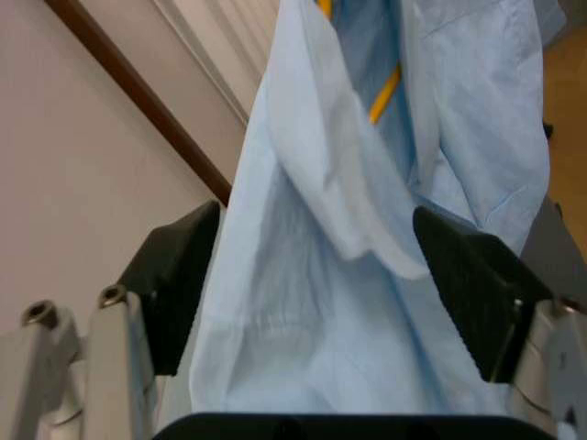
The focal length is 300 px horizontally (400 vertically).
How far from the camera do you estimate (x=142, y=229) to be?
0.64 m

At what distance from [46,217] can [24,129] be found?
0.418ft

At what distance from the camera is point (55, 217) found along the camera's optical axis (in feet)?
1.62

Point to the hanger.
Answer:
(385, 92)

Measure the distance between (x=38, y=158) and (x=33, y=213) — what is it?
0.08 meters

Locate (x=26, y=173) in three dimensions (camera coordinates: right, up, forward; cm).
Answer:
(-43.2, 5.8, 48.1)

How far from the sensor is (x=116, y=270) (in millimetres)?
559

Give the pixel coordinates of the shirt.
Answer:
[320, 303]

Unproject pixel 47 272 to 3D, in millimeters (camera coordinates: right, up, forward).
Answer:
(-378, -60, 457)

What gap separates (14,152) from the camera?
47.8 centimetres

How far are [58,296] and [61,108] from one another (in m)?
0.29

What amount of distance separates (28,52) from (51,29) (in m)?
0.08

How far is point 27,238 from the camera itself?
17.82 inches

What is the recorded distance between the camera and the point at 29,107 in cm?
52.4

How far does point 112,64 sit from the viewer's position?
2.295ft

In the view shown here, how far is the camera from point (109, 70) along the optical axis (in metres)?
0.70
